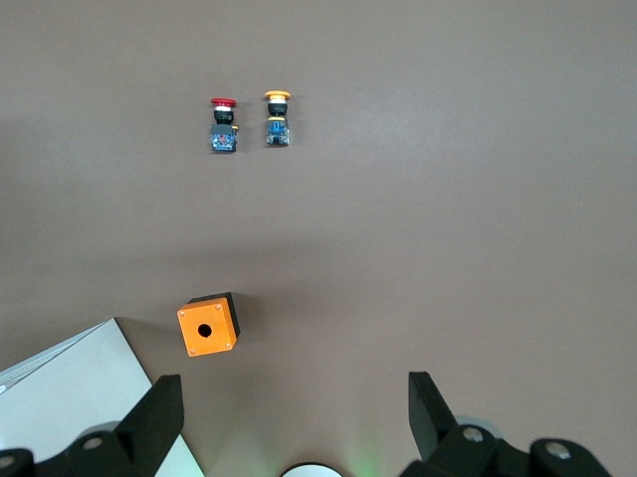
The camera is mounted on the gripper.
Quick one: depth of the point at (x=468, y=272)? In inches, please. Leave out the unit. 25.3
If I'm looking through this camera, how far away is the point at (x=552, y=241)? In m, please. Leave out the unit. 0.631
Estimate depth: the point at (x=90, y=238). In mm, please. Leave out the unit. 640
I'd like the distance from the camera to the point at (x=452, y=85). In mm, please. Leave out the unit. 592
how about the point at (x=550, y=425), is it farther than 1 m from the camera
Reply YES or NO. NO.
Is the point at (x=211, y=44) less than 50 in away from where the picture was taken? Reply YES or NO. YES.
